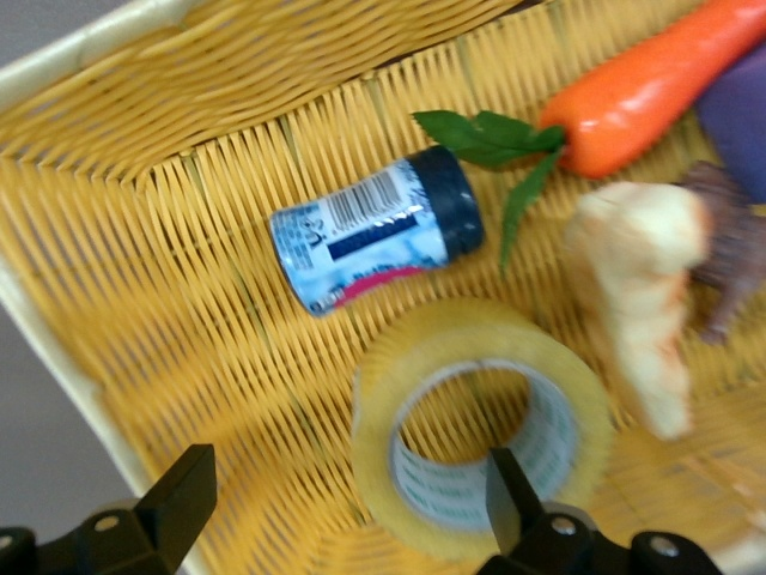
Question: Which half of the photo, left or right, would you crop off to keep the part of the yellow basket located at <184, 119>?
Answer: right

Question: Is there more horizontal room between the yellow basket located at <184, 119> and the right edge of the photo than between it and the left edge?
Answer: yes

